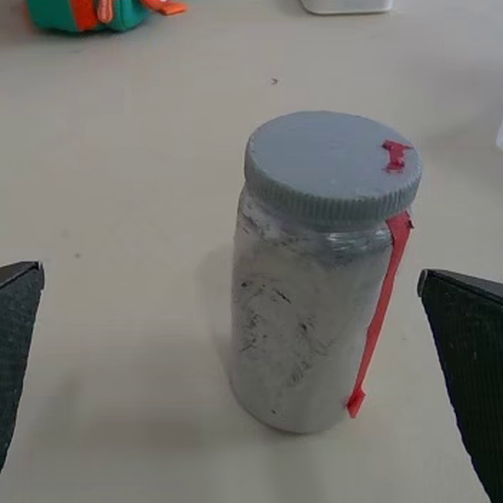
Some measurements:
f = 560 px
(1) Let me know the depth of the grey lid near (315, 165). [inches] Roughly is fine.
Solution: Roughly 6 inches.
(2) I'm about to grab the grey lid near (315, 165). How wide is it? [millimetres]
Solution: Maybe 47 millimetres.
